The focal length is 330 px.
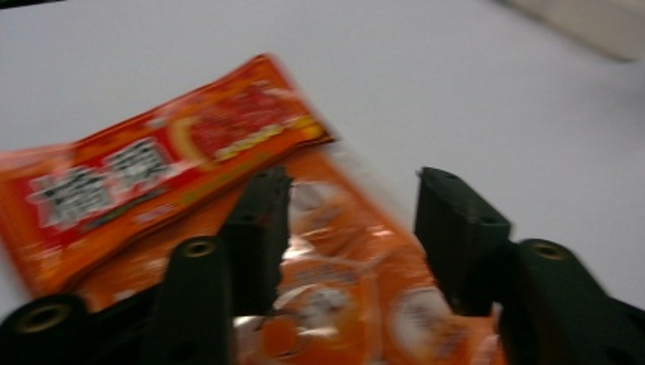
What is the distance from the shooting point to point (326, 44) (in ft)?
1.104

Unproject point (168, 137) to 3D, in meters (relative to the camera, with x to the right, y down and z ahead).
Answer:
(-0.099, -0.029, 0.211)

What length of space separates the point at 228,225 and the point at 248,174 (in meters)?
0.129

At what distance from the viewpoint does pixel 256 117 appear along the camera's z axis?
23.2 centimetres

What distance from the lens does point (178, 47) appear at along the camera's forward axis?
0.981 ft

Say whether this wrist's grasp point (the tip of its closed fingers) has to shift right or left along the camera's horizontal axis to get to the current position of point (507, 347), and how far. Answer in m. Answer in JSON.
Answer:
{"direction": "right", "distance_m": 0.029}

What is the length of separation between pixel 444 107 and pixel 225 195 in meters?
0.210

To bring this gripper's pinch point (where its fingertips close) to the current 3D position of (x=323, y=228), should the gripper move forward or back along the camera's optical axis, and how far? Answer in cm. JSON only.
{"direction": "forward", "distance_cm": 6.5}

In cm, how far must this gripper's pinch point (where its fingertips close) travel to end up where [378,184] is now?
11.8

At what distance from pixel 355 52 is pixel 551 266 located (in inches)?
12.21

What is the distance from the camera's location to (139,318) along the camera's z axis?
0.212 ft

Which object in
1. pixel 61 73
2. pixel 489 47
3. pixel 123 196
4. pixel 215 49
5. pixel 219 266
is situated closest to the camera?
pixel 219 266

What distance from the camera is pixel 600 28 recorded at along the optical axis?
0.353 metres

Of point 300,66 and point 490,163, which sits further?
point 300,66

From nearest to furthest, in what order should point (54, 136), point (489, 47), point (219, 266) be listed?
point (219, 266) → point (54, 136) → point (489, 47)

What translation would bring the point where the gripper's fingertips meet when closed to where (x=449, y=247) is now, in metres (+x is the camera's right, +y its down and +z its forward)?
(0.022, 0.009, -0.031)

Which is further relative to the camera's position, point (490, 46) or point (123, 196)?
point (490, 46)

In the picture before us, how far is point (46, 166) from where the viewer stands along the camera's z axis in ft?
0.606

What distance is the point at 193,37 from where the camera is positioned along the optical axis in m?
0.313

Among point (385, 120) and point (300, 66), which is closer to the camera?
point (385, 120)

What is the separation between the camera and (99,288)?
0.514ft

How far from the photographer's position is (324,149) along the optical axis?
8.72 inches

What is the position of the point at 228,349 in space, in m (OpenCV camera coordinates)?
(-0.014, 0.024, 0.048)

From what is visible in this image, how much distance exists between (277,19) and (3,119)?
0.254 meters

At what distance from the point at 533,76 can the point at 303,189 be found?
1.013ft

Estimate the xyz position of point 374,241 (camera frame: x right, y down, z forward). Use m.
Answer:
(0.028, 0.032, 0.179)

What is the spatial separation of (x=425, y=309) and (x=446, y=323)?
0.037ft
